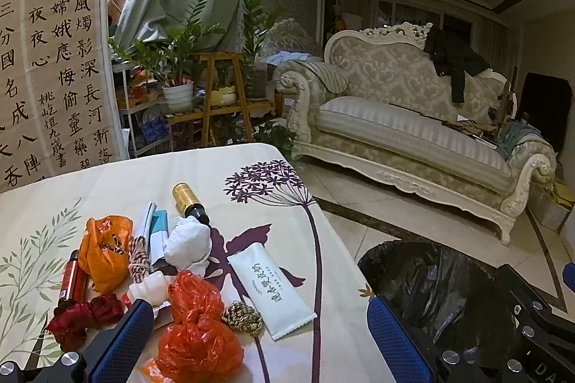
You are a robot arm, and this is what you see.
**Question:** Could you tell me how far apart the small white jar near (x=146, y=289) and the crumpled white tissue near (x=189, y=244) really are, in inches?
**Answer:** About 2.1 inches.

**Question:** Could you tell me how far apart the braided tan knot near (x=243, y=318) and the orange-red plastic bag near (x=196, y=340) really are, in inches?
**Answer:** About 1.9 inches.

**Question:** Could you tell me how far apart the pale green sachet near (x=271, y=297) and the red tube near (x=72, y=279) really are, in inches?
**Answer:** About 7.0 inches.

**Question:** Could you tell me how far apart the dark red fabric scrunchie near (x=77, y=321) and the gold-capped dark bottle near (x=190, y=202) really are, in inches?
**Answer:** About 6.7 inches.

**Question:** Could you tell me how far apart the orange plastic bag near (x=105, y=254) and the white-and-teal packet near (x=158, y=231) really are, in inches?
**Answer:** About 2.7 inches.

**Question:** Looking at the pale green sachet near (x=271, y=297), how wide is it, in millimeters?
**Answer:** 33 millimeters wide.

